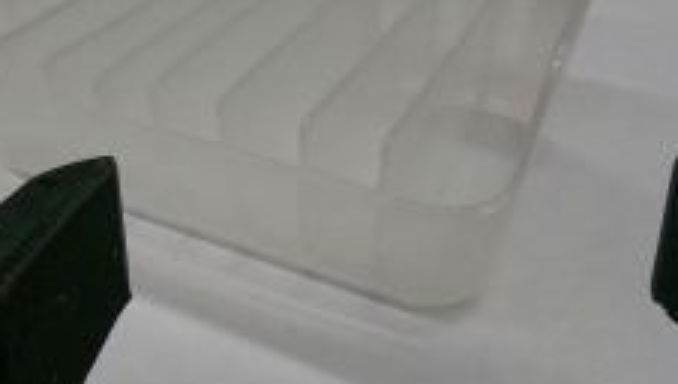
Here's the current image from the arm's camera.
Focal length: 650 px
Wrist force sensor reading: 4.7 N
Query: Is distance camera to the tray located at [298, 61] smaller than 30 centimeters? Yes or no?
Result: yes
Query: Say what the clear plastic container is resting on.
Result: A white surface
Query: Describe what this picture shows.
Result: A clear plastic tray with several parallel dividers sits on a white surface, with two dark gripper fingers at the left and right edges of the view.
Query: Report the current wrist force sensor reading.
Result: The wrist force sensor reads 4.7 N.
